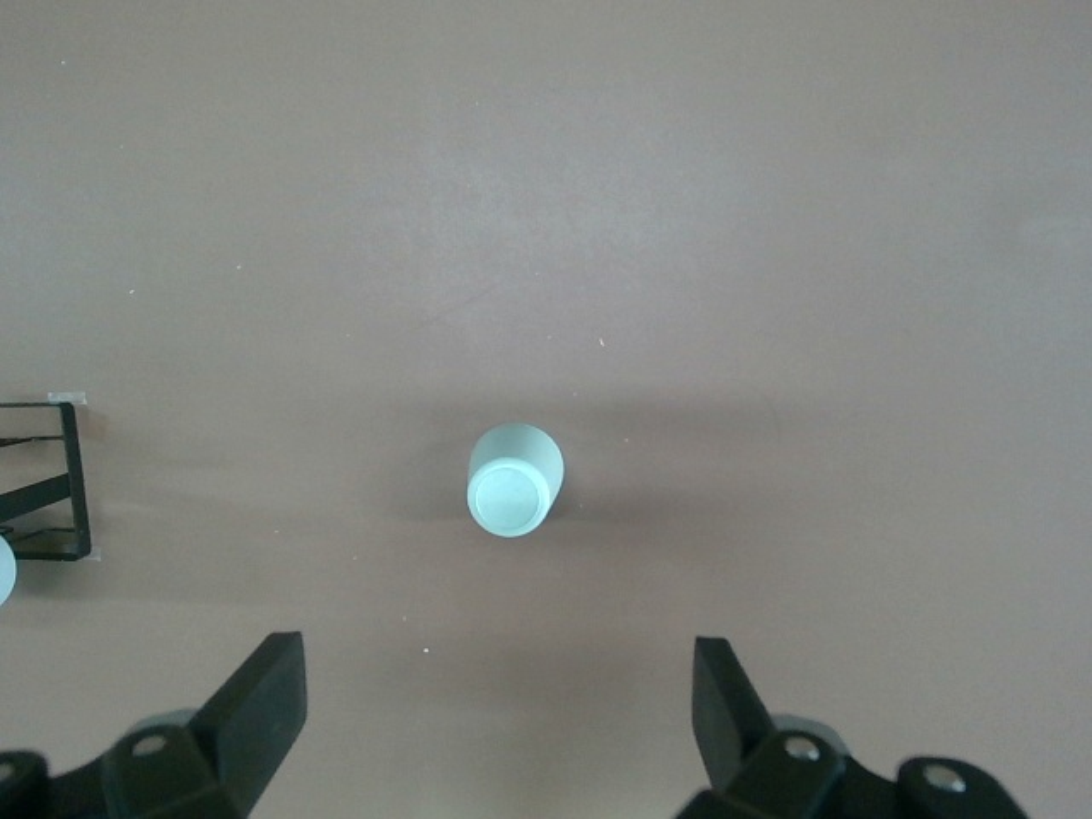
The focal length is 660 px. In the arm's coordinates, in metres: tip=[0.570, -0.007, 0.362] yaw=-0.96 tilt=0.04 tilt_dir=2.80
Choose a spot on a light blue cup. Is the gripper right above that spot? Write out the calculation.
Light blue cup: at (517, 464)
Spot straight below the gripper: (545, 424)
Error right in the image ≈ -0.017 m
Error up in the image ≈ -0.015 m
Image right, in the arm's axes = (cos(yaw), sin(yaw)) = (cos(-0.96), sin(-0.96)) = (0.574, -0.819)
Image up, in the arm's axes = (-sin(yaw), cos(yaw)) = (0.819, 0.574)
Move = error right × image right + error up × image up = -0.017 × (0.574, -0.819) + (-0.015) × (0.819, 0.574) = (-0.022, 0.005) m
New position = tip + move = (0.570, -0.007) + (-0.022, 0.005) = (0.548, -0.002) m
Distance to move = √((-0.022)² + 0.005²) = 0.023 m
Lined up (within 0.02 m)? 0.023 ≥ 0.02, so no
